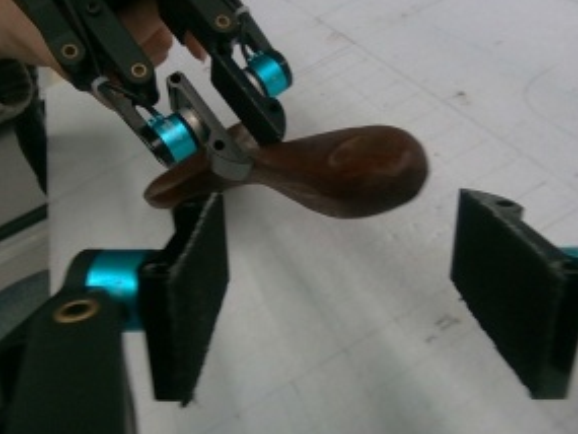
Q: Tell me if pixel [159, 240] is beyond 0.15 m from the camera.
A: Yes
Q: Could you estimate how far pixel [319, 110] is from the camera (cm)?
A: I'd estimate 28.5 cm.
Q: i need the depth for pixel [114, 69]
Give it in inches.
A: The depth is 5.8 in.
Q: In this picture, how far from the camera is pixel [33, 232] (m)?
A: Roughly 1.395 m.
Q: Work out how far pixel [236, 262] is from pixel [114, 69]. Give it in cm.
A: Looks like 10.8 cm.
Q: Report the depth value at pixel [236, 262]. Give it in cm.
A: 22.2 cm, roughly.
